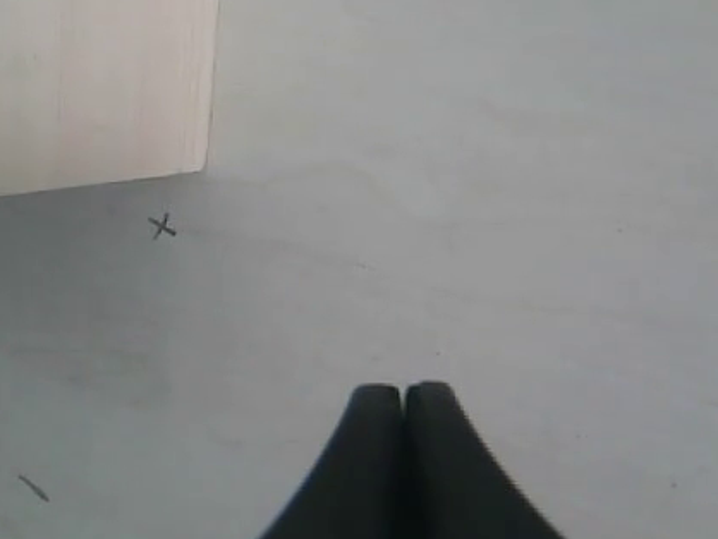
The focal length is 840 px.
> Quick one: depth of the spot at (x=347, y=203)? Measure in mm.
~221 millimetres
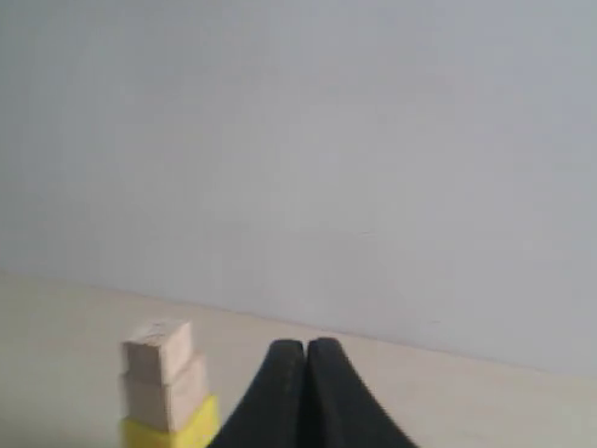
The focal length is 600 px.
> Quick one: depth of the spot at (x=499, y=397)? Measure in mm.
~714 millimetres
